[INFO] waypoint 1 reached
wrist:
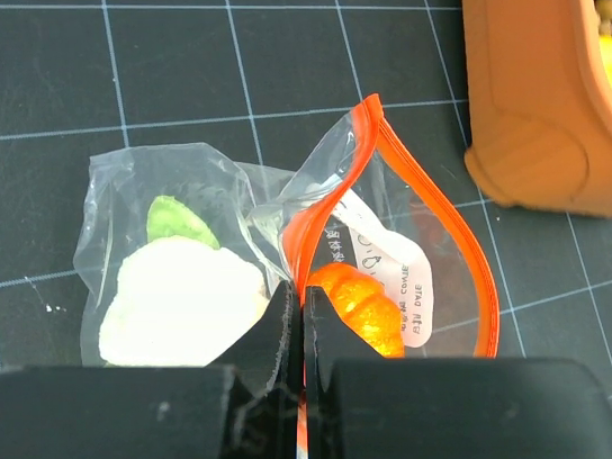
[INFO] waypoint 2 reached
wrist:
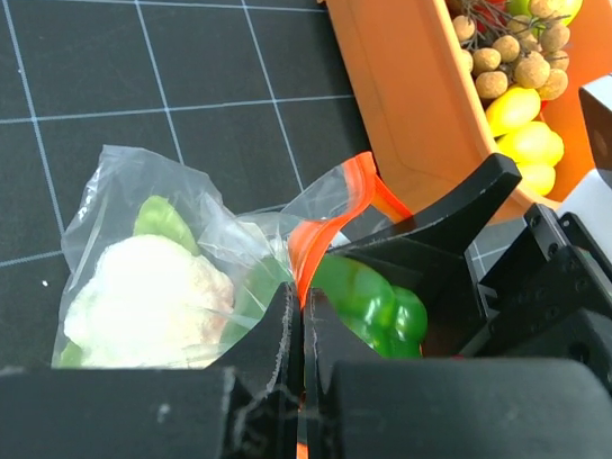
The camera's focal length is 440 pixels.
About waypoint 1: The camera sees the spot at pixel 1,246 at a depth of 30.9 centimetres.
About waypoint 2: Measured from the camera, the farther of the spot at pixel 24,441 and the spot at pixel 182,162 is the spot at pixel 182,162.
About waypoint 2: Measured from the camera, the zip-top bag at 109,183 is 35.3 centimetres away.
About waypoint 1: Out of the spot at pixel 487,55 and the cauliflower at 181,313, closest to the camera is the cauliflower at 181,313.
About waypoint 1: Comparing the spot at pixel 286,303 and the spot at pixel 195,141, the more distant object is the spot at pixel 195,141.
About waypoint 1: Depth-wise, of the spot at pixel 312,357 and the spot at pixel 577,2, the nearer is the spot at pixel 312,357.
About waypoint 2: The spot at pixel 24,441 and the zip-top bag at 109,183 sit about 35.3 centimetres from each other.
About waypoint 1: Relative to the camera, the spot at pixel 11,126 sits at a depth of 32.9 centimetres.
